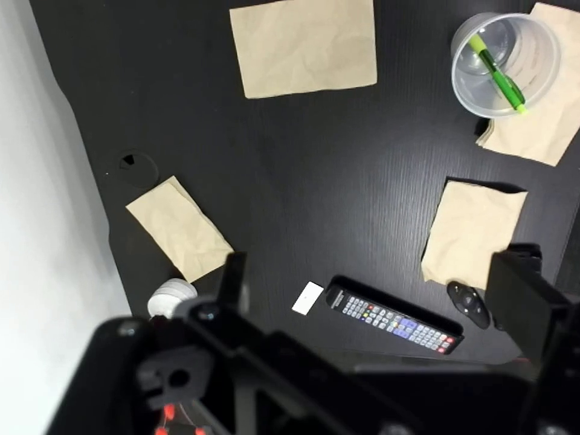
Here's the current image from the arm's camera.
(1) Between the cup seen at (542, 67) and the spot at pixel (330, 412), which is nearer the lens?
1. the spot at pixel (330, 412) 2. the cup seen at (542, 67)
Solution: 1. the spot at pixel (330, 412)
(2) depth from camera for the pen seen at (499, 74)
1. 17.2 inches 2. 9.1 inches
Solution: 1. 17.2 inches
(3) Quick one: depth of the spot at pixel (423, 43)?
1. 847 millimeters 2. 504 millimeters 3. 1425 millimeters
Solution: 2. 504 millimeters
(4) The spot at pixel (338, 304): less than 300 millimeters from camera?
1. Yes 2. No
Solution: 2. No
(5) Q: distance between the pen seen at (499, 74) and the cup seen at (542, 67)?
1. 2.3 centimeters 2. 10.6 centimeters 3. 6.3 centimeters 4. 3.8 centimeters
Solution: 4. 3.8 centimeters
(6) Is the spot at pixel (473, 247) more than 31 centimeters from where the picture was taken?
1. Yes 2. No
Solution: 1. Yes
